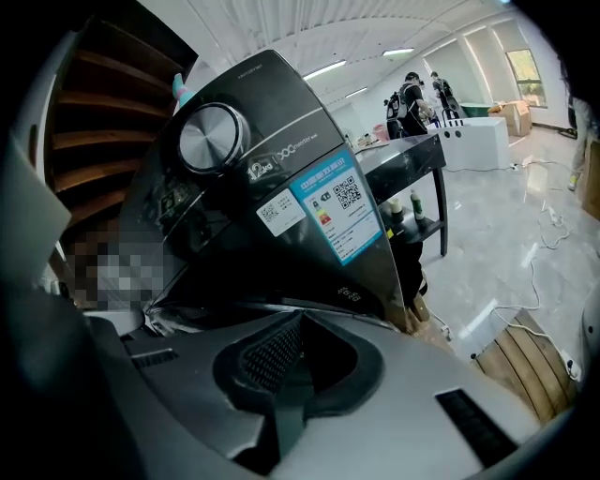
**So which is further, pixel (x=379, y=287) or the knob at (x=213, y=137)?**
The more distant is pixel (x=379, y=287).

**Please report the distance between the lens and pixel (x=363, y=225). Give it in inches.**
About 6.1 in.

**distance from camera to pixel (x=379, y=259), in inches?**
Approximately 7.1 in.

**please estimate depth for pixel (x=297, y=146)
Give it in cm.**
About 11.4 cm from the camera.

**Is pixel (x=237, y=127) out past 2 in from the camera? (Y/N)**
Y

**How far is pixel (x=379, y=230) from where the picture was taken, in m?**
0.164 m.

